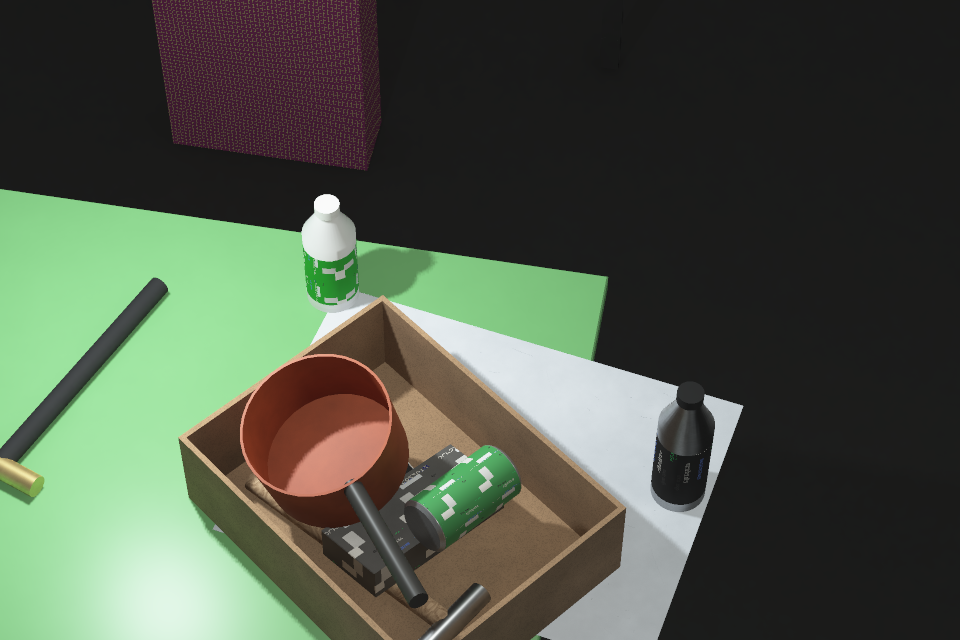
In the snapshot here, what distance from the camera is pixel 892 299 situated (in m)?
3.843

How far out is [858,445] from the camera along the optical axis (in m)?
3.651

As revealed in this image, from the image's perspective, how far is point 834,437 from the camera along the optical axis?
12.011 feet

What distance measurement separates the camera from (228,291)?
8.937 feet

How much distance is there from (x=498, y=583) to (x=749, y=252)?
1.571 meters

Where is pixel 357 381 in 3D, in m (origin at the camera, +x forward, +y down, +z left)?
(2.463, 0.069, 0.137)

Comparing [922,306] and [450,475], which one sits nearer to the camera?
[450,475]

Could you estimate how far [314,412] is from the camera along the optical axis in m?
2.499

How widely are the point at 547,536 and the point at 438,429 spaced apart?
0.636 feet

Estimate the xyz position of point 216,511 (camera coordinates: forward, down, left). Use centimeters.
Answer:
(248.3, 21.5, 29.6)

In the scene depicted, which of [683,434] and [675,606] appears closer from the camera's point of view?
[683,434]

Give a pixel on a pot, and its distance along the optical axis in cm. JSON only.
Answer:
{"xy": [331, 451], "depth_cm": 247.2}

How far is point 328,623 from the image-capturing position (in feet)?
7.861

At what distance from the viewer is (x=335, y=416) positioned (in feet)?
8.175

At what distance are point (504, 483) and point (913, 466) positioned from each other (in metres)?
1.398

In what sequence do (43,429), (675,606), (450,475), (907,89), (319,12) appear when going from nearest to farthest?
(450,475) → (43,429) → (675,606) → (319,12) → (907,89)

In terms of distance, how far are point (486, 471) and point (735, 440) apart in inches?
52.00

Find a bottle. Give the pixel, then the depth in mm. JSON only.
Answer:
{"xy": [330, 257], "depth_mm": 2621}

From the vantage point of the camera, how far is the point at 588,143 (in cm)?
406.8
